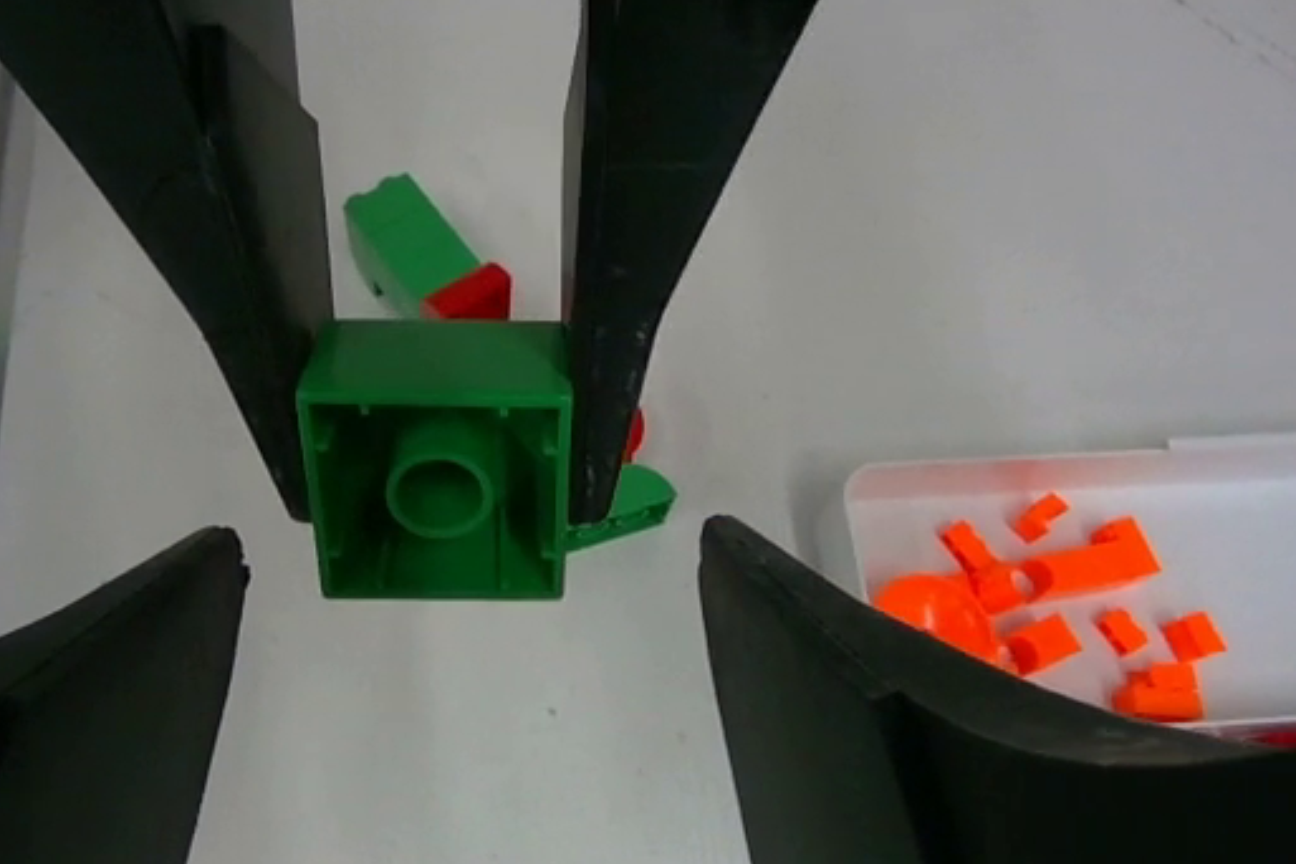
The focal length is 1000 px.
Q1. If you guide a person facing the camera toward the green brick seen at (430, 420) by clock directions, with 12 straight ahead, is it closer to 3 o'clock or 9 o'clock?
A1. 3 o'clock

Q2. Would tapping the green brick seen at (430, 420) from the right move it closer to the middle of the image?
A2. no

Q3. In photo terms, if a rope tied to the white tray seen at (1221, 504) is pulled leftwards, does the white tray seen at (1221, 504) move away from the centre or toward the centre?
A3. toward the centre

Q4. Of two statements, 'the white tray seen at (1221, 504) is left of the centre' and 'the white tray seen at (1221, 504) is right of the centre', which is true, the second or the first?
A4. the second

